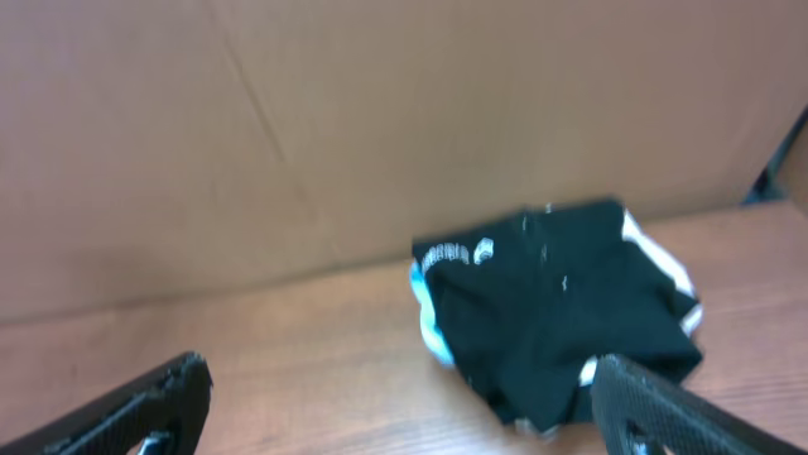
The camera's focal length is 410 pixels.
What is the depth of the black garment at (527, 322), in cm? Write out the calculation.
Real size ~ 22.6 cm
Opposite edges: (451, 349), (666, 275)
Size in the image = sqrt((666 - 451)**2 + (349 - 275)**2) = 227 px
Depth = focal length * real size / size in the image = 410 * 22.6 / 227 = 40.8 cm
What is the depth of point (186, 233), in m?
0.593
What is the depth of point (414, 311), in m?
0.604
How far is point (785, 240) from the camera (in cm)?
56.0
